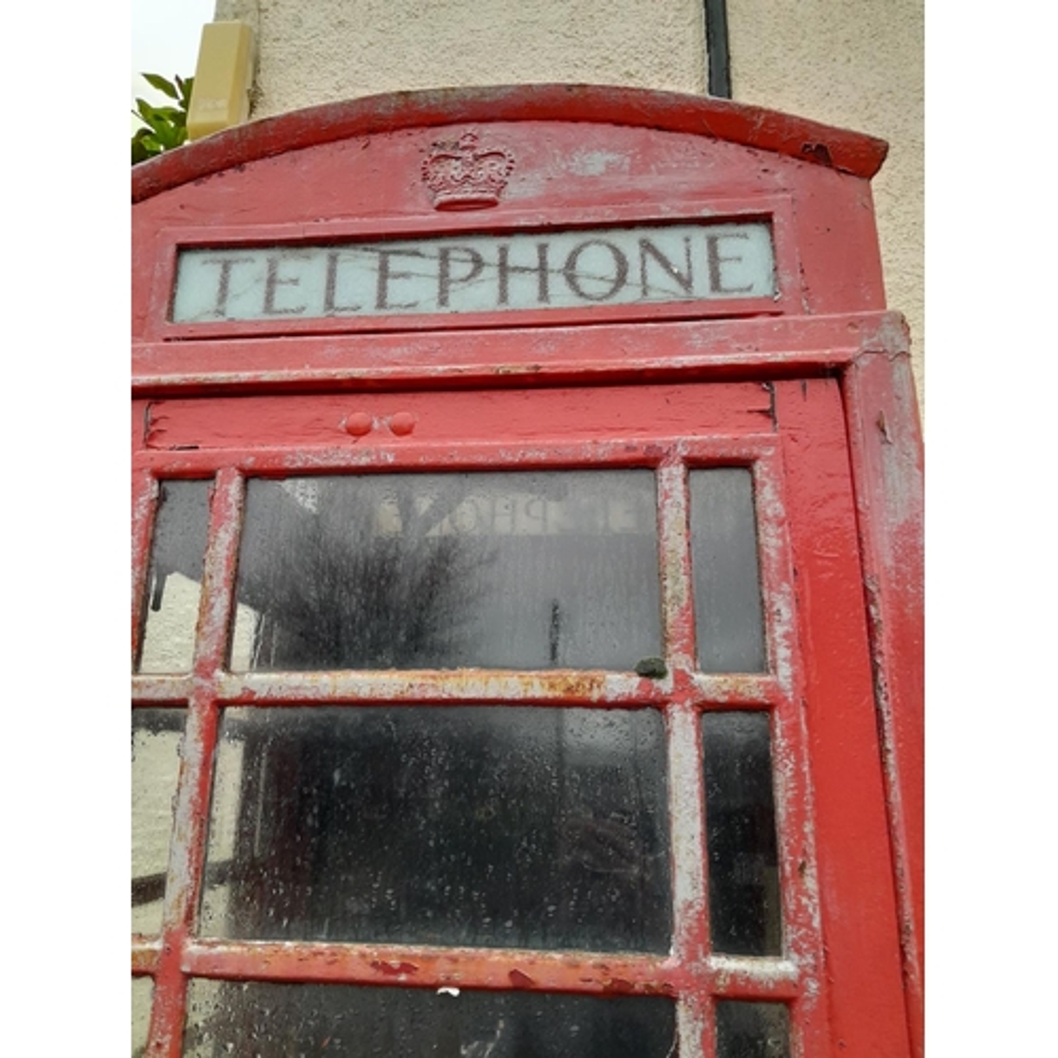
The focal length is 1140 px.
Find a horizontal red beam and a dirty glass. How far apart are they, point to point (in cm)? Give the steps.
Horizontal red beam: pixel (519, 356), depth: about 122.5 cm
Dirty glass: pixel (443, 826), depth: about 114.7 cm
Difference across the image: about 49.1 cm
Depth difference = 122.5 - 114.7 = 7.8 cm
Total distance = sqrt(difference across the image^2 + depth difference^2) = sqrt(49.1^2 + 7.8^2) = 49.7 cm
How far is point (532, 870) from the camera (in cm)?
112.4
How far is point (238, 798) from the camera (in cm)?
116.9
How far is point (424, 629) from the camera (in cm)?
120.2
